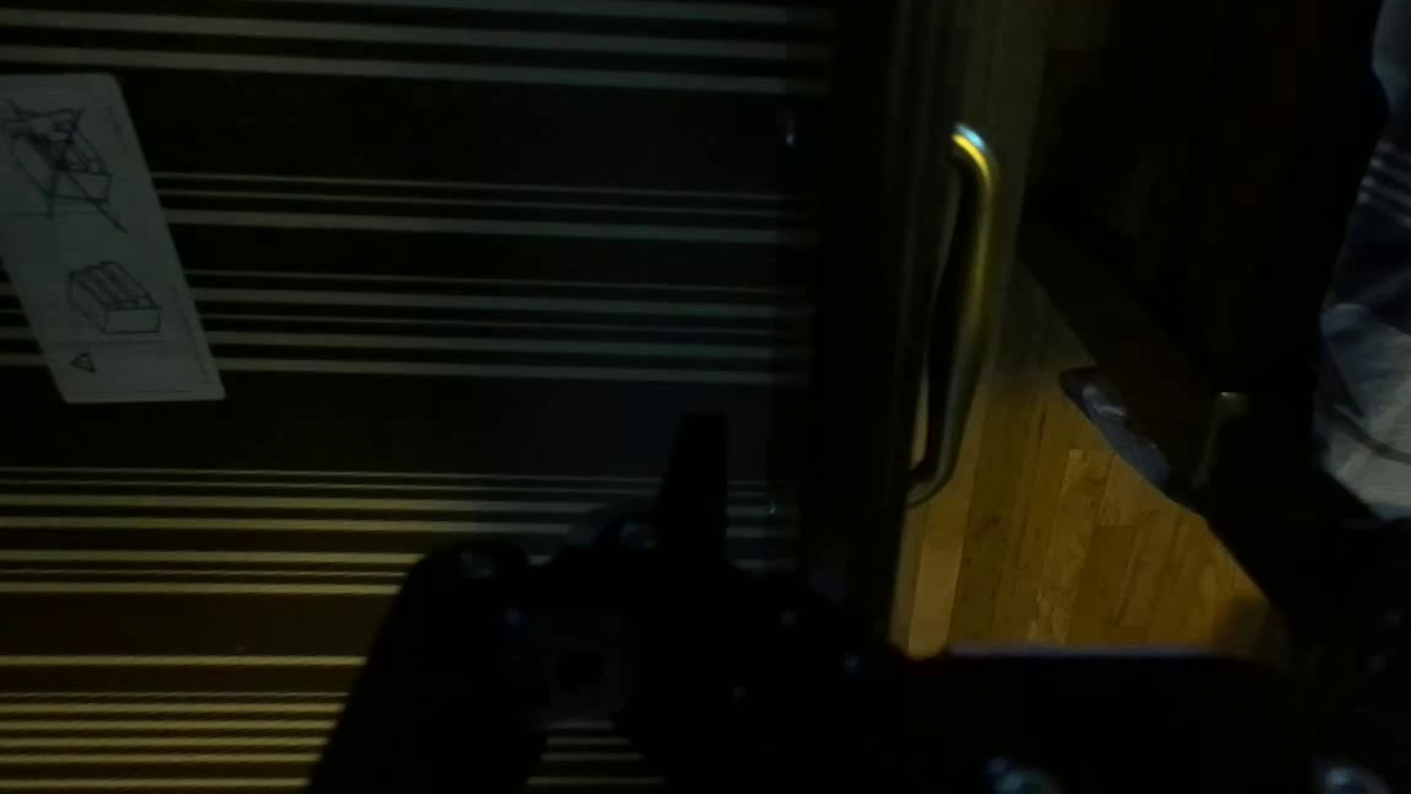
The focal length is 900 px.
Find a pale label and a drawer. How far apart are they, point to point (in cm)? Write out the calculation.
Pale label: at (112, 241), depth ~ 25.2 cm
Drawer: at (491, 425), depth ~ 28.4 cm
Difference across the image ~ 10.9 cm
Depth difference = 28.4 - 25.2 = 3.2 cm
Total distance = sqrt(difference across the image**2 + depth difference**2) = sqrt(10.9**2 + 3.2**2) = 11.4 cm
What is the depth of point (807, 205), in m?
0.25
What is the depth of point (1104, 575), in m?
1.37
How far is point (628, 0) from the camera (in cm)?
22.6
